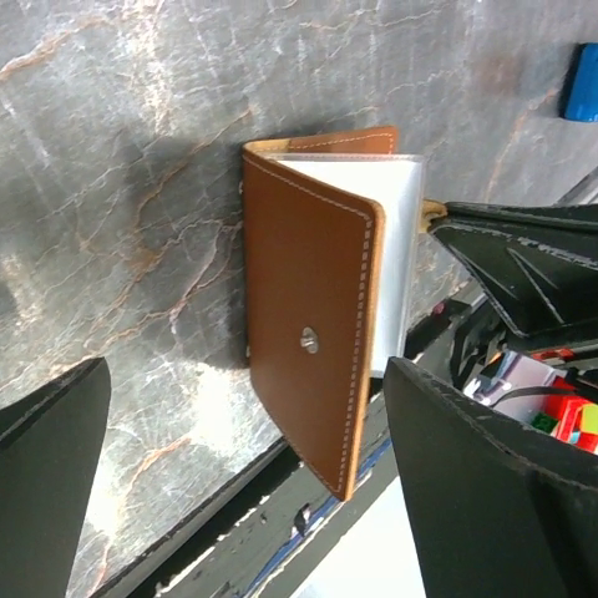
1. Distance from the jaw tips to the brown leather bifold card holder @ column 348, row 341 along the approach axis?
0.5 inches or so.
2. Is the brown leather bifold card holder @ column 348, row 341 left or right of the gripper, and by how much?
That's 1.2 inches to the right.
